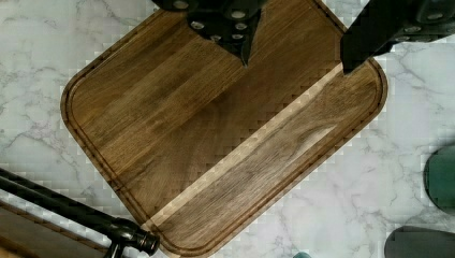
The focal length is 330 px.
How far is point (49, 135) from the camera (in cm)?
47.0
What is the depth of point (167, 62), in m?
0.47
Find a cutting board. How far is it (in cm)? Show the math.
Location: (215, 140)
Endpoints: (152, 15), (293, 186)
Size in pixels = sqrt((293 - 152)^2 + (186 - 15)^2) = 222 px
Actual size: about 31.4 cm
Distance from the camera = focal length * actual size / size in pixels = 330 * 31.4 / 222 = 46.7 cm
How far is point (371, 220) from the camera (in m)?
0.46
